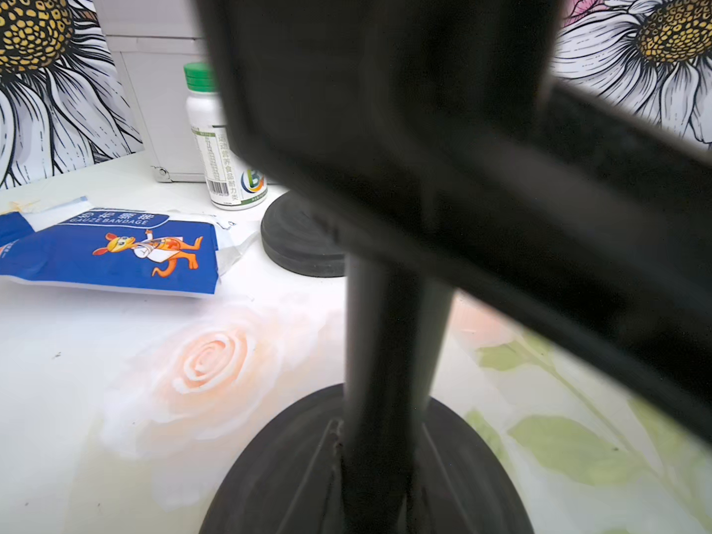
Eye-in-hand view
Among the packet seen at <83, 245> and the bottle seen at <235, 183>, the end effector's fingertips are closer to the packet.
